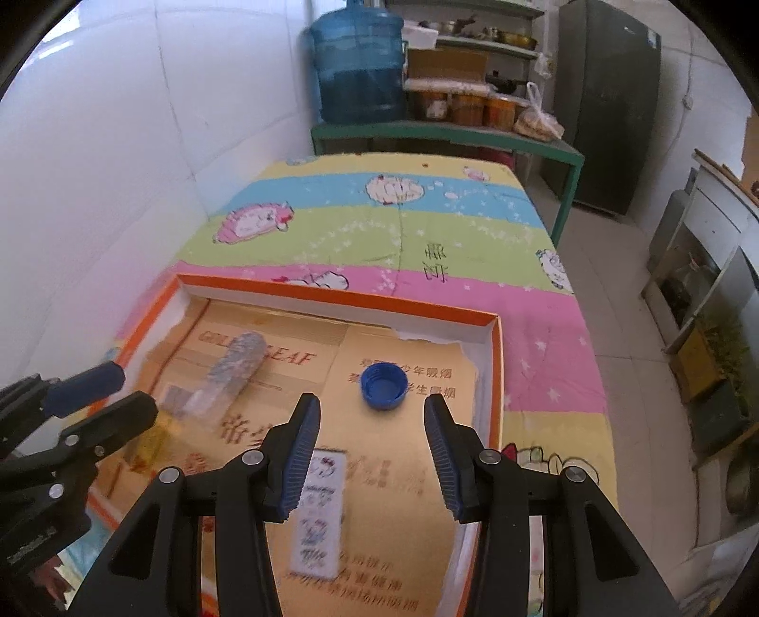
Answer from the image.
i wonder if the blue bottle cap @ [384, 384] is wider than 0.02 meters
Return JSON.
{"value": true}
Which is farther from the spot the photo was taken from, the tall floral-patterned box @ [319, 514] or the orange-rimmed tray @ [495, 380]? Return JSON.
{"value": "orange-rimmed tray"}
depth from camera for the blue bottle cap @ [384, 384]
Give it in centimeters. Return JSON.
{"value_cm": 19.0}
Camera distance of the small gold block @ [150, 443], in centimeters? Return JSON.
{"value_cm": 16.4}
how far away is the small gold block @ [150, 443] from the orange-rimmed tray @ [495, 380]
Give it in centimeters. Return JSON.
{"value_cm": 25.5}
